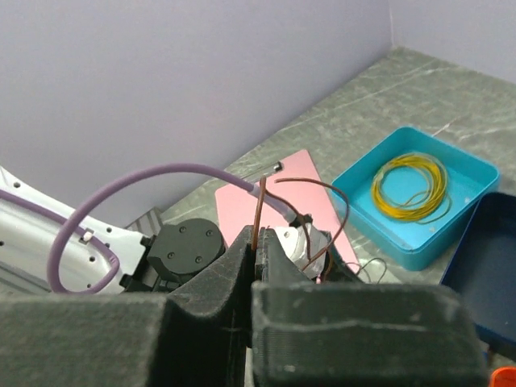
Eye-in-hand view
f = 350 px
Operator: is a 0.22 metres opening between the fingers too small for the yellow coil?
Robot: no
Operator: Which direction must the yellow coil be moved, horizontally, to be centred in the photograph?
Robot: left
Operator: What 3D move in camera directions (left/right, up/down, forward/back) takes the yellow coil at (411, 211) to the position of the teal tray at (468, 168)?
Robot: right by 0.087 metres; up by 0.066 metres; back by 0.003 metres
